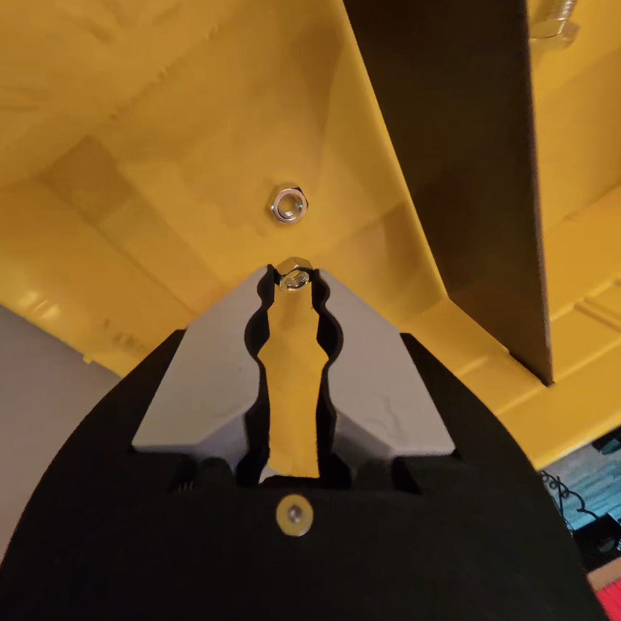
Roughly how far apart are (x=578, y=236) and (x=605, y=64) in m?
0.086

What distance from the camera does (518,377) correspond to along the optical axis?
168mm

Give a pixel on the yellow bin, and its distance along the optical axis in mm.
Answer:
[164, 92], 111 mm

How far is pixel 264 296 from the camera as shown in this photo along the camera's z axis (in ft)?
0.387

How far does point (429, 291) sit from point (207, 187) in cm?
15.1

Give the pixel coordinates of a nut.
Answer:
(294, 277)

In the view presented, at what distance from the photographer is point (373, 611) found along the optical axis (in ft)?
0.138

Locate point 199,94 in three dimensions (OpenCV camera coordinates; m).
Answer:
(-0.043, -0.083, 0.115)

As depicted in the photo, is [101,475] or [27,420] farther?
[27,420]

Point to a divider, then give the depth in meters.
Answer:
(464, 132), 0.100 meters

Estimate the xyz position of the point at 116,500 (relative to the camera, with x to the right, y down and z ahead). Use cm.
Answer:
(-3.4, 3.3, 5.4)

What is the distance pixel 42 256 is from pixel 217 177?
0.236ft

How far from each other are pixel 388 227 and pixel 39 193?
15.7 cm

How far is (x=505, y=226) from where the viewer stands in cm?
11.2

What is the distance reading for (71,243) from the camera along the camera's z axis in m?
0.110

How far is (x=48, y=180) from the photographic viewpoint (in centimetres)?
11.3

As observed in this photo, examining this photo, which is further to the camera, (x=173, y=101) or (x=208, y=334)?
(x=173, y=101)

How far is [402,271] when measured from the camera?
19.3 cm

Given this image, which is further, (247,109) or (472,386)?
(472,386)

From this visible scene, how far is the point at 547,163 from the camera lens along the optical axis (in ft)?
0.595
